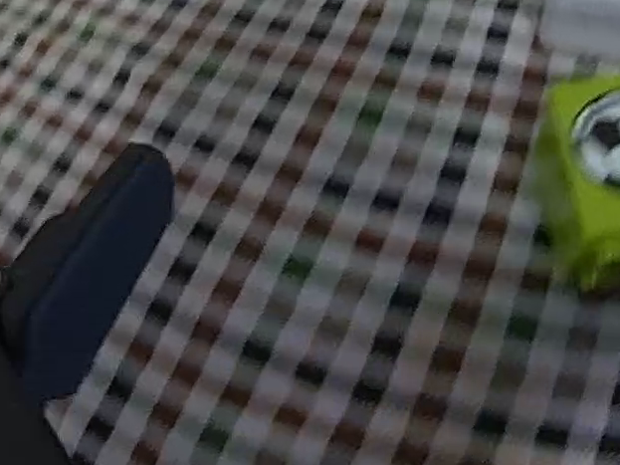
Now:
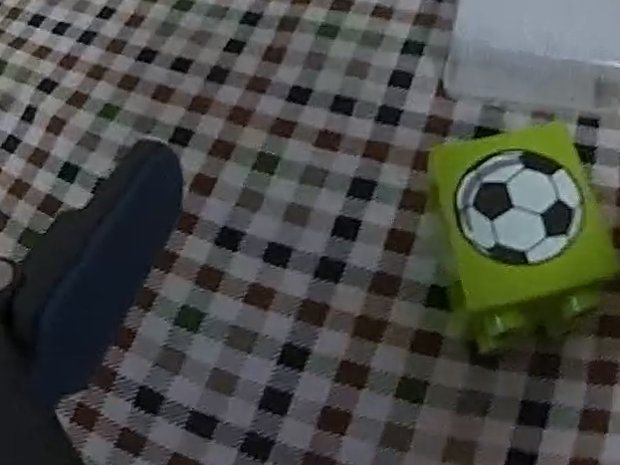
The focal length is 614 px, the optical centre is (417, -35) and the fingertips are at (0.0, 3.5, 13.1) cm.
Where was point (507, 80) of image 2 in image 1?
[598, 34]
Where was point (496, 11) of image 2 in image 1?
out of view
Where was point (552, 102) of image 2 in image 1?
out of view
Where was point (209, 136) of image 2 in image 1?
[311, 93]
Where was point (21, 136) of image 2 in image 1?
[112, 101]
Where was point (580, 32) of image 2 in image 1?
out of view
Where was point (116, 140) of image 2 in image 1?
[217, 98]
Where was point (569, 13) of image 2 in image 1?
out of view
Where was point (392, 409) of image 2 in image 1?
[503, 347]
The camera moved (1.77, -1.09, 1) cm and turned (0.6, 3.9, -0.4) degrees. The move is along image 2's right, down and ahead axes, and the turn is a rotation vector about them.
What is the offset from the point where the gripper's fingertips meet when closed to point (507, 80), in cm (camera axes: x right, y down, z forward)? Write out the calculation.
Match in image 1: (598, 34)
Lens distortion: too large to triangulate
Estimated depth ≈ 17.8 cm
Right of the camera = (x - centre x) * depth / focal length = (507 - 417) * 17.8 / 614 = 2.6 cm
Down from the camera = (y - centre y) * depth / focal length = (80 - (-35)) * 17.8 / 614 = 3.3 cm
From the fingertips = (right, down, depth) - fingertips = (2.6, 3.3, 17.8) - (0.0, 3.5, 13.1) = (2.6, -0.2, 4.7) cm
Would closing now pinch that exact spot? no
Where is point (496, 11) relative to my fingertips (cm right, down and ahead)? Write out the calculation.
Match in image 1: out of view, so can't triangulate
Estimated depth ≈ 18.2 cm
Right of the camera = (x - centre x) * depth / focal length = (496 - 417) * 18.2 / 614 = 2.3 cm
Down from the camera = (y - centre y) * depth / focal length = (11 - (-35)) * 18.2 / 614 = 1.4 cm
From the fingertips = (right, down, depth) - fingertips = (2.3, 1.4, 18.2) - (0.0, 3.5, 13.1) = (2.3, -2.1, 5.1) cm
Would closing now pinch that exact spot? no
